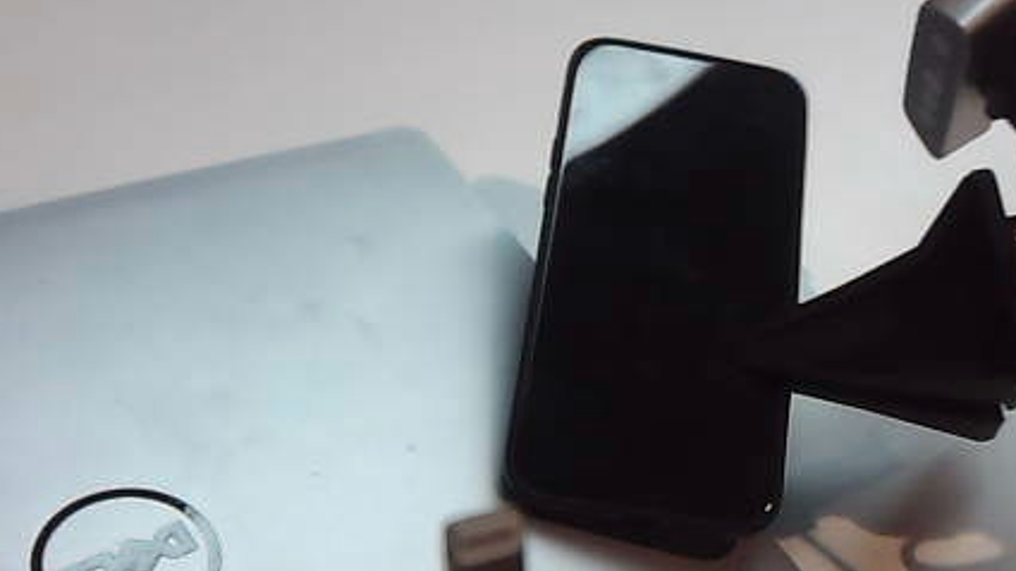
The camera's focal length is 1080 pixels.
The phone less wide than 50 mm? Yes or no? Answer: No
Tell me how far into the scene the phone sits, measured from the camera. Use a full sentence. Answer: The camera is separated from the phone by 330 mm.
